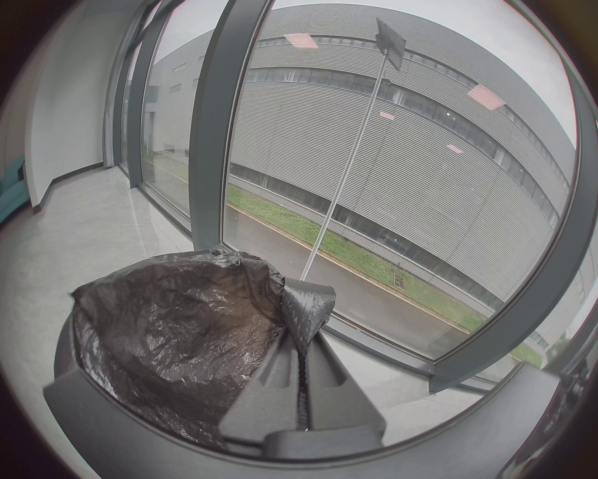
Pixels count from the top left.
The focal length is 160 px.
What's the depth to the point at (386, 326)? 64.3cm.
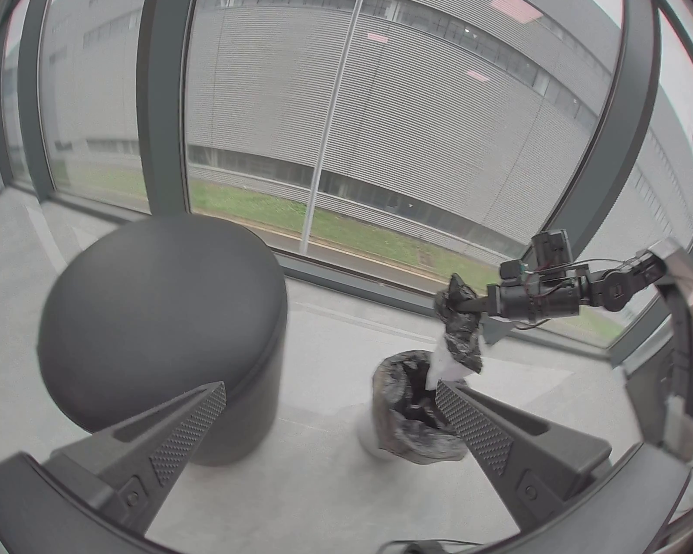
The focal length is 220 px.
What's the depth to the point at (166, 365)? 13.7cm.
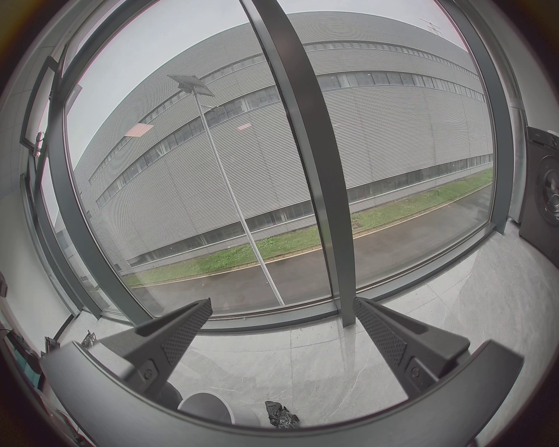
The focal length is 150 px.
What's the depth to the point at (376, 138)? 45.8cm.
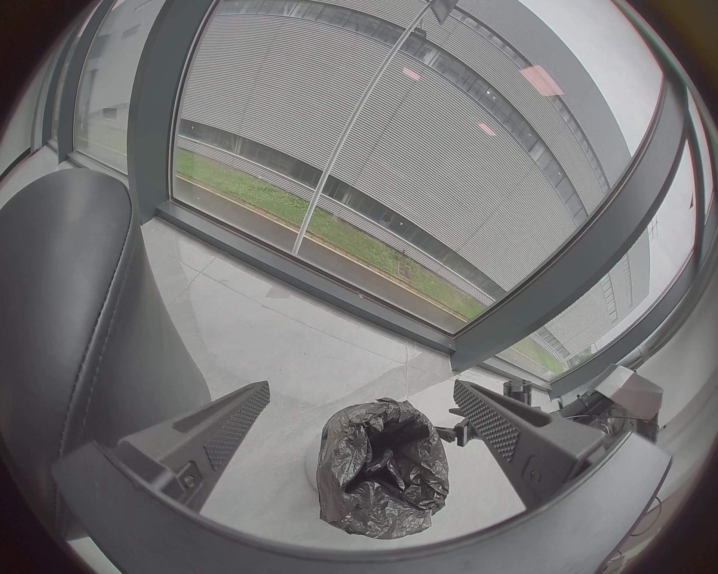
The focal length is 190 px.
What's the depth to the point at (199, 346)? 39.2cm.
